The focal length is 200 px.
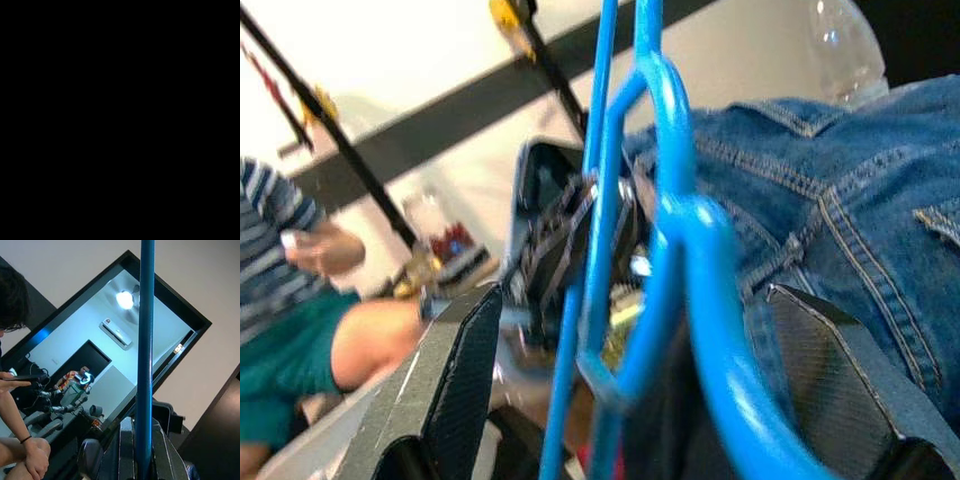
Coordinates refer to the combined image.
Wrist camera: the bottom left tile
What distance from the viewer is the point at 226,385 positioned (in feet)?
4.41

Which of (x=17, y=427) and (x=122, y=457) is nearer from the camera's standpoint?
(x=122, y=457)

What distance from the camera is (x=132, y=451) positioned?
7.6 cm

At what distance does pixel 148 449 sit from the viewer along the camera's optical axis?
7.3 cm

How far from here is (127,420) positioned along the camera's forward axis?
94 millimetres

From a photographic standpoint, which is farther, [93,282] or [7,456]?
[93,282]

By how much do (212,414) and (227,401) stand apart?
14.1cm

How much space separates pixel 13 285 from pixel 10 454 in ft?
2.00

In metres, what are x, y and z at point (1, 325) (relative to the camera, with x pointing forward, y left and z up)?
(0.546, 0.318, 0.093)

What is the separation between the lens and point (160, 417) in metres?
0.25

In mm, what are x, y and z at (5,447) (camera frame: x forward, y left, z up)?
(762, 427, -327)

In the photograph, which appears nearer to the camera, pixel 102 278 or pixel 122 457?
pixel 122 457

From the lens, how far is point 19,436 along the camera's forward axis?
0.77 meters

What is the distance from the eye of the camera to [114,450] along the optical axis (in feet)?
0.26

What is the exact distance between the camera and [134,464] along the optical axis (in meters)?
0.07

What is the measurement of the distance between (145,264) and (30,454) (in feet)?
2.85

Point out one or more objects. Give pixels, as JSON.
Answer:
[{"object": "hanger bar", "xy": [144, 360]}]
